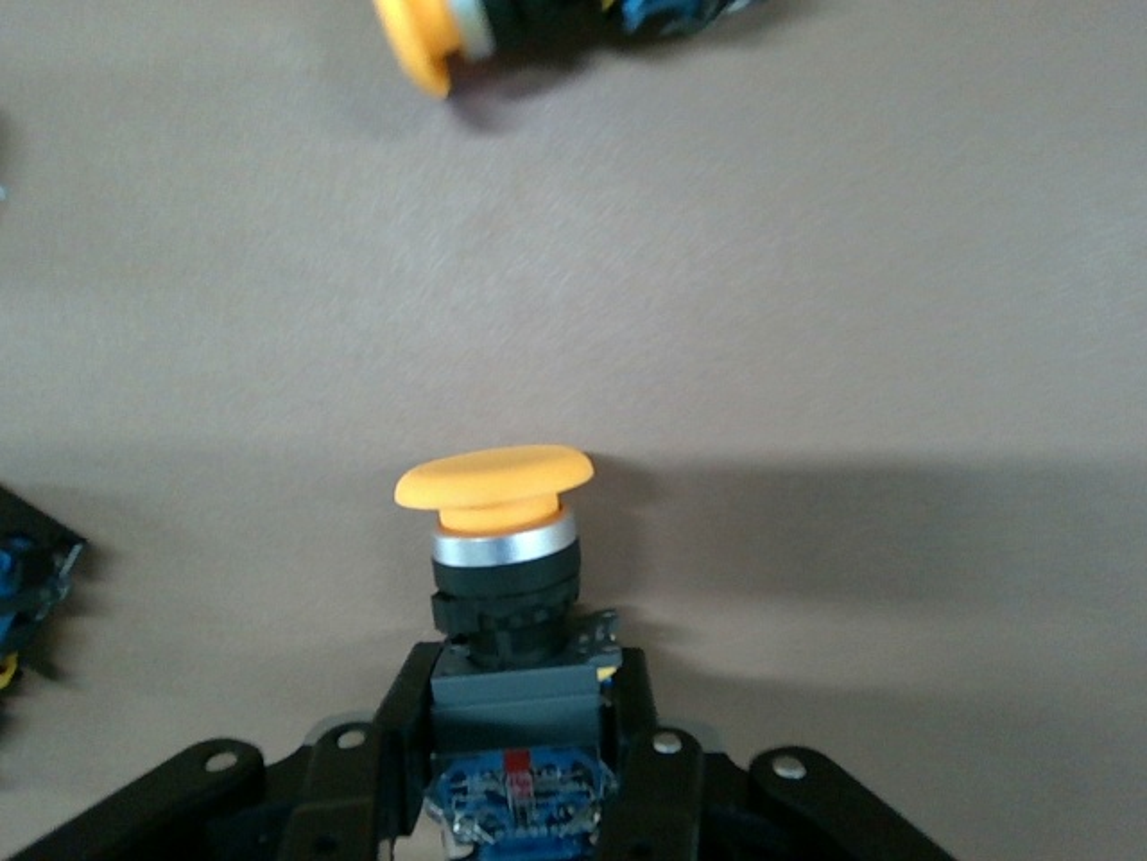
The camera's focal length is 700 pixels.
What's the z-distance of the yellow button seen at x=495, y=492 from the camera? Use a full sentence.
The estimated depth of the yellow button seen at x=495, y=492 from the camera is 136 millimeters.
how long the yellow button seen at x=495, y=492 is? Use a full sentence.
Measured end to end, the yellow button seen at x=495, y=492 is approximately 38 millimeters.
